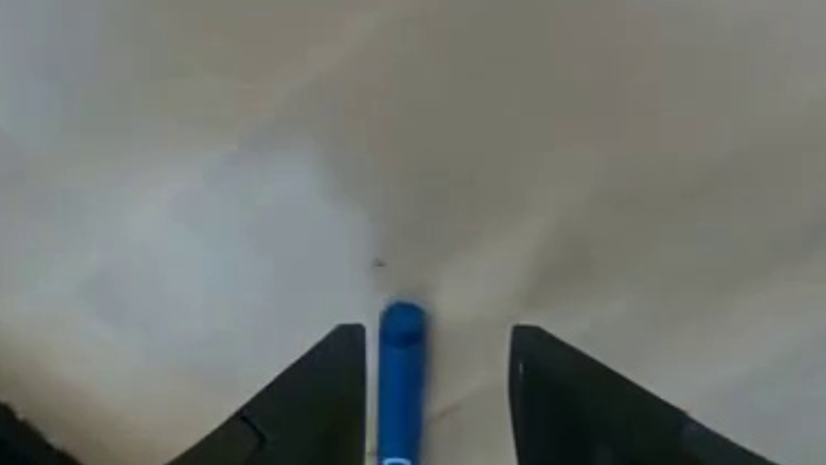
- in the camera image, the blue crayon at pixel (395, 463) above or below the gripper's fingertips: below
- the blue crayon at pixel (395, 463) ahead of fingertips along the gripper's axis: 1.3 centimeters
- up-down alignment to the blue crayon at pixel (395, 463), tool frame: 2.9 centimeters down
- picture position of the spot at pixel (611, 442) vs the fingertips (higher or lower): lower
